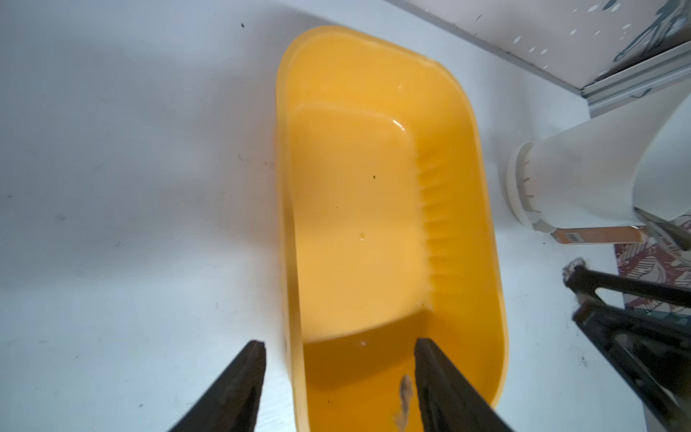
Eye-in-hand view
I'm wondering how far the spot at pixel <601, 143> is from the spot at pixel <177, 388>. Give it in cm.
It's about 40.2 cm.
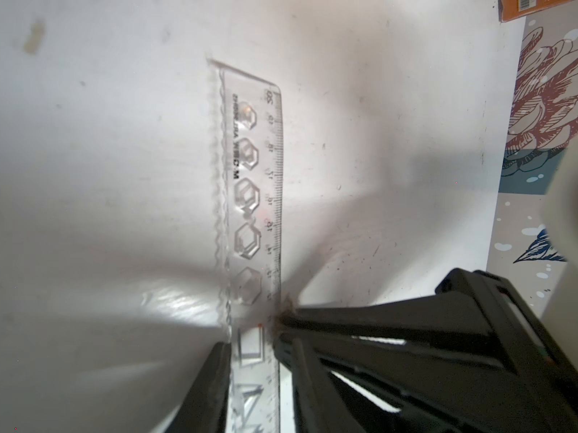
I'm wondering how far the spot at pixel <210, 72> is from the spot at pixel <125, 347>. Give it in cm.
It's about 8.3 cm.
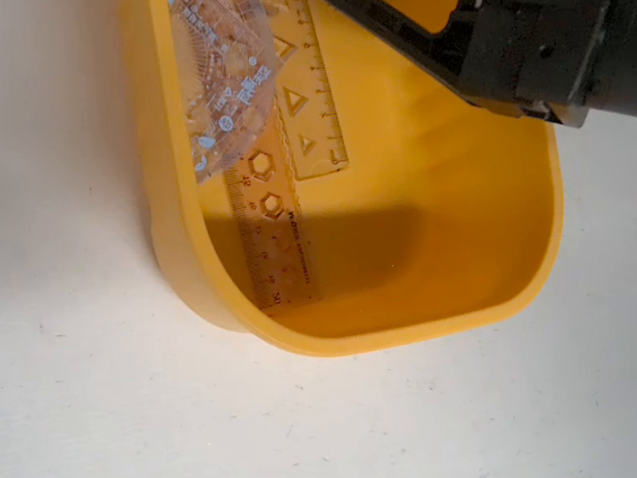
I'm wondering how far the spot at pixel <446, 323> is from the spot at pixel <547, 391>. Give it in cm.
It's about 15.2 cm.
